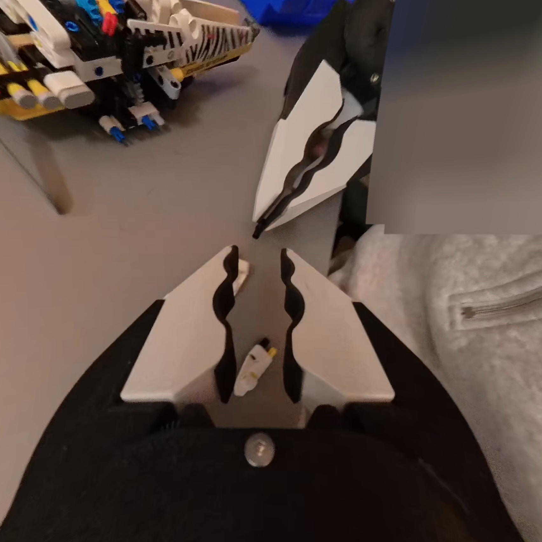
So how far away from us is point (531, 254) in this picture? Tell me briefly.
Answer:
Close to 140 millimeters.
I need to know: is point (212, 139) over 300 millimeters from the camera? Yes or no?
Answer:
no
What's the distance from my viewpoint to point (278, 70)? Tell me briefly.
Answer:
Depth: 306 millimeters.
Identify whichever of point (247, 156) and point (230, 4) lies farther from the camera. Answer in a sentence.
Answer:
It would be point (230, 4).
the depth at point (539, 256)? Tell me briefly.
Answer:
Looks like 137 millimeters.
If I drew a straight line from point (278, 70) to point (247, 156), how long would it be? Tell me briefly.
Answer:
Best guess: 158 millimeters.
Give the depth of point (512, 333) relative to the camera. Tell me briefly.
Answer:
Roughly 130 millimeters.
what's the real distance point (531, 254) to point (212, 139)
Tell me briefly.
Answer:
Looks like 227 millimeters.
